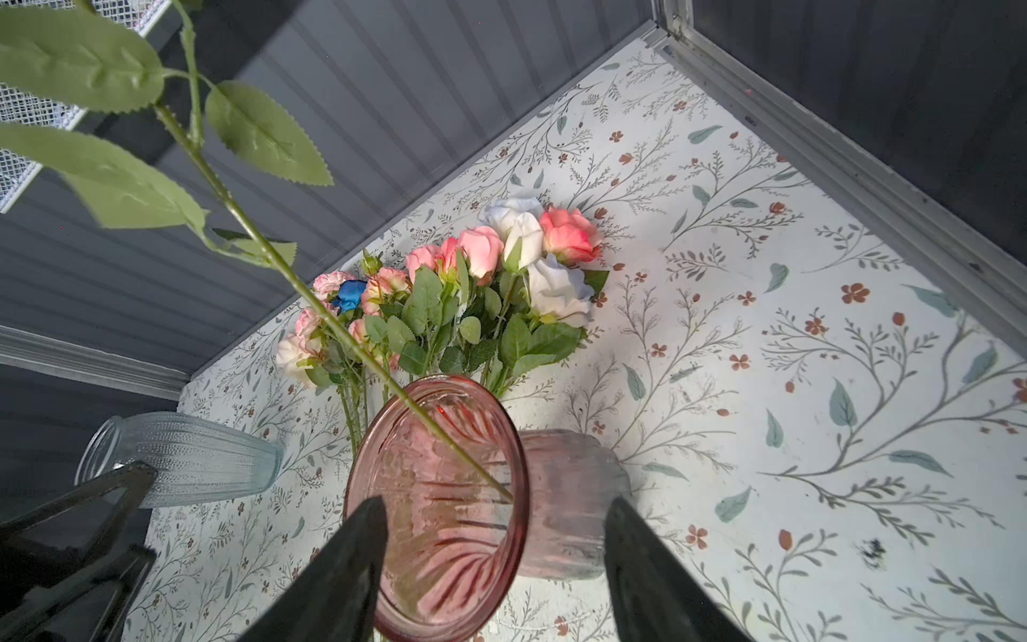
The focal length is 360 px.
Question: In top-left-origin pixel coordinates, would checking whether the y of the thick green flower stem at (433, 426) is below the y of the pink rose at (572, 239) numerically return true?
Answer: no

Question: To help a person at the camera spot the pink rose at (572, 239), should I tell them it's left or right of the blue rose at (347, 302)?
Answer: right

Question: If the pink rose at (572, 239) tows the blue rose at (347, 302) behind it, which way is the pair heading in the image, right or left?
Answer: right

